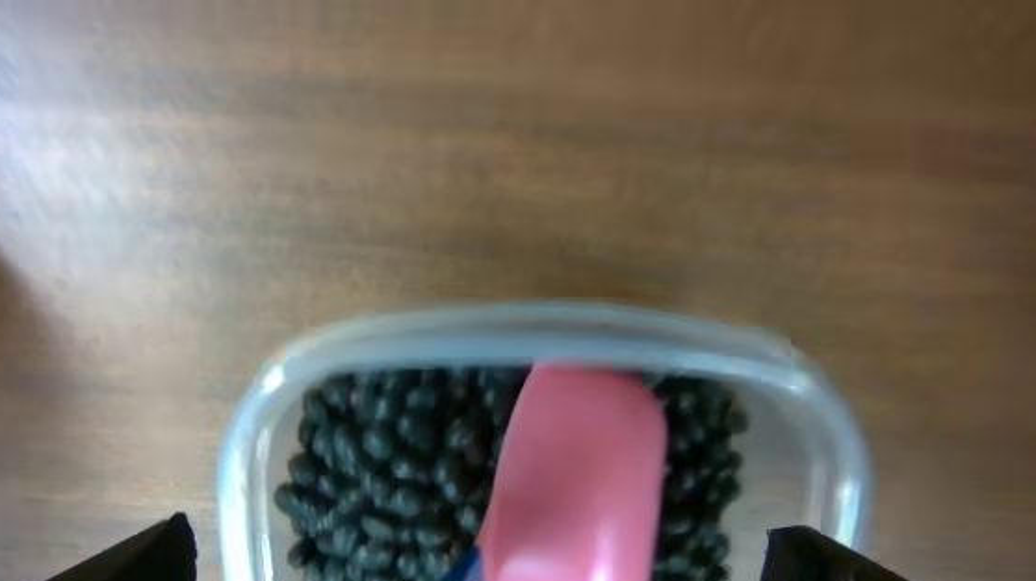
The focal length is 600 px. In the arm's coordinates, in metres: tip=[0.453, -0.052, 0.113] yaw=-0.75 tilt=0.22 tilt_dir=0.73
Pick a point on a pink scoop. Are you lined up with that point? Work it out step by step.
Pink scoop: at (572, 502)
Where the gripper would land: (483, 420)
Gap right in the picture ≈ 0.022 m
Gap up in the picture ≈ -0.016 m
Picture right, in the arm's axes = (cos(yaw), sin(yaw)) = (cos(-0.75), sin(-0.75)) = (0.732, -0.682)
Picture up, in the arm's axes = (-sin(yaw), cos(yaw)) = (0.682, 0.732)
Move = gap right × picture right + gap up × picture up = 0.022 × (0.732, -0.682) + (-0.016) × (0.682, 0.732) = (0.005, -0.027) m
Goal = tip + move = (0.453, -0.052) + (0.005, -0.027) = (0.458, -0.079) m
Distance to move = √(0.005² + (-0.027)²) = 0.027 m
Lined up (within 0.02 m)? 0.027 ≥ 0.02, so no
